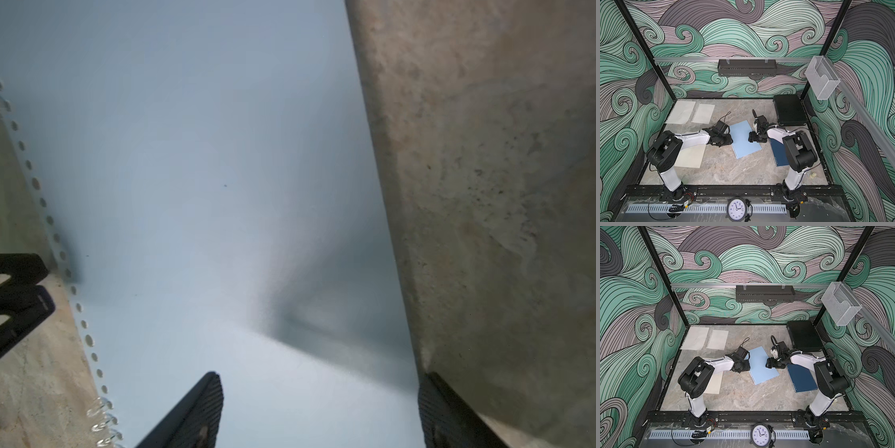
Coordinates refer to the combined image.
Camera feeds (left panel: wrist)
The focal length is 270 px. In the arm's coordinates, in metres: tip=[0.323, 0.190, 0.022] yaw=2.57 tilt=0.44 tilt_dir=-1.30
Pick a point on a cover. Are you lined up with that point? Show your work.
Cover: pixel (197, 187)
Spot straight below the gripper: (329, 359)
Error right in the picture ~ -0.059 m
Error up in the picture ~ 0.066 m
Picture right, in the arm's axes = (cos(yaw), sin(yaw)) = (cos(2.57), sin(2.57)) = (-0.841, 0.541)
Picture up, in the arm's axes = (-sin(yaw), cos(yaw)) = (-0.541, -0.841)
Move = error right * picture right + error up * picture up = -0.059 * (-0.841, 0.541) + 0.066 * (-0.541, -0.841) = (0.014, -0.087) m
Target = tip + move = (0.323, 0.190) + (0.014, -0.087) = (0.337, 0.103) m
Distance to move = sqrt(0.014**2 + (-0.087)**2) = 0.088 m
Lined up (within 0.02 m)? 0.088 >= 0.02, so no
